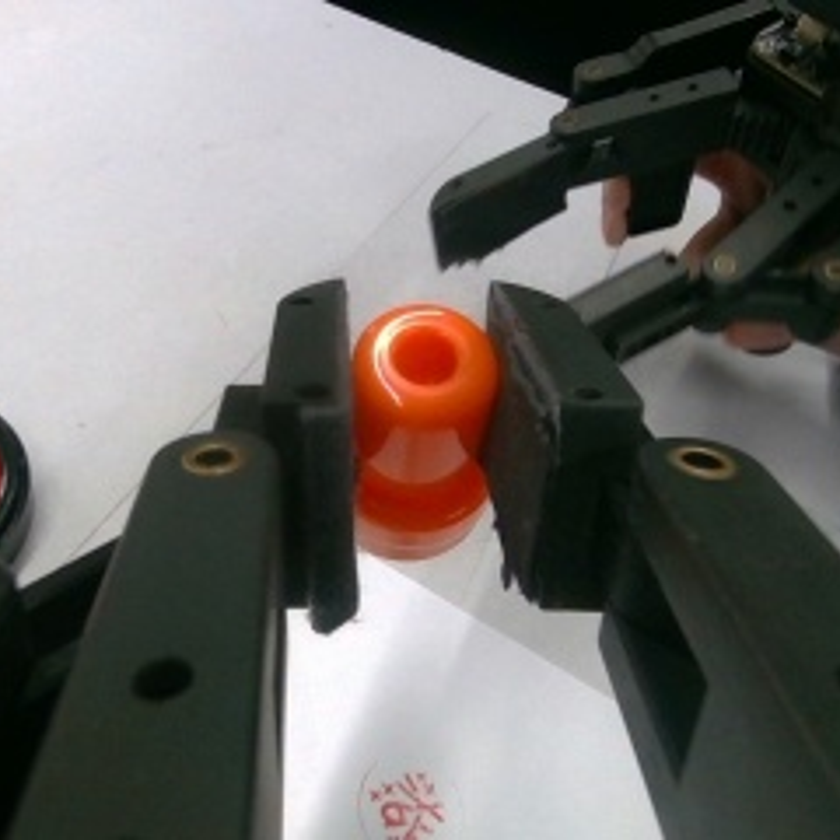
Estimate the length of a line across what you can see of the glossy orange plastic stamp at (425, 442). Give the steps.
Physical span ≈ 3.7 cm
Edge pixels: (425, 306), (425, 558)
Span in the image = 558 − 306 = 252 px
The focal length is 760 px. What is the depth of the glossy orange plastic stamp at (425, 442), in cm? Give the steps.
Distance = focal length × physical span / span in the image = 760 × 3.7 / 252 = 11.2 cm
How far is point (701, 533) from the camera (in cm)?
6.6
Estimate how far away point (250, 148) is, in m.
0.336
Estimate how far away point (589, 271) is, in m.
0.326
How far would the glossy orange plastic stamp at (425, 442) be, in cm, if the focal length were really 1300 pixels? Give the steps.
Distance = focal length × physical span / span in the image = 1300 × 3.7 / 252 = 19.1 cm
